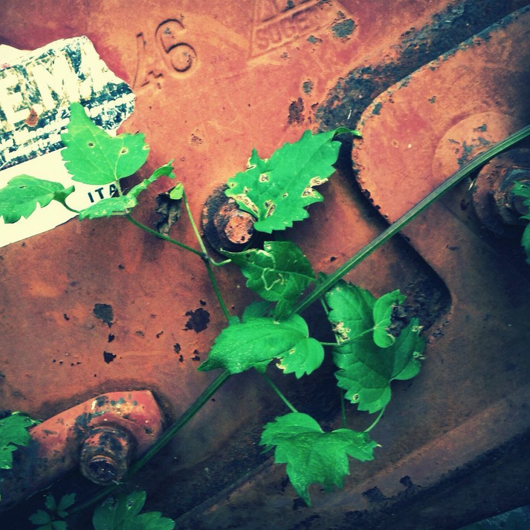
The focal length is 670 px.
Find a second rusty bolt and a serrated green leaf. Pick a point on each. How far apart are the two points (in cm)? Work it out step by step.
Second rusty bolt: at (226, 223), depth ≈ 26.5 cm
Serrated green leaf: at (3, 204), depth ≈ 25.0 cm
Gap across the image ≈ 8.4 cm
Depth gap = 26.5 - 25.0 = 1.5 cm
Straight-line distance = √(gap across the image² + depth gap²) = √(8.4² + 1.5²) = 8.5 cm
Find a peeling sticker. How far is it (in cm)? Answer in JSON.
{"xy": [3, 133], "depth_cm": 27.9}
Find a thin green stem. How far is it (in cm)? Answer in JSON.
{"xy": [161, 440], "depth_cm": 27.4}
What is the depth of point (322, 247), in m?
0.28
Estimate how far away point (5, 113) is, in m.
0.28
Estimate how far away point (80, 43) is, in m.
0.28
